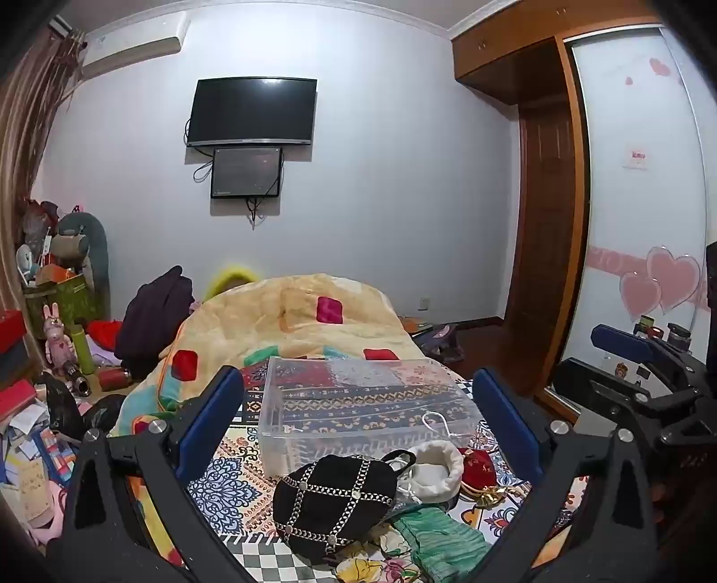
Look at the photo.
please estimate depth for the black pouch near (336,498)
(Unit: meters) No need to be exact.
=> 0.18 meters
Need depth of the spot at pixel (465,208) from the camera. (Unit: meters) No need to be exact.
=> 1.91 meters
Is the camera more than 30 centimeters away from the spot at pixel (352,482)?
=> No
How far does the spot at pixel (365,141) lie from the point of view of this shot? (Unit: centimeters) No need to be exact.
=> 155 centimeters
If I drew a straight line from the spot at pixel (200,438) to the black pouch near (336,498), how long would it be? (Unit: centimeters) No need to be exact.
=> 17 centimeters
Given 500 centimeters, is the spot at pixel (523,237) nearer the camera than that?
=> Yes
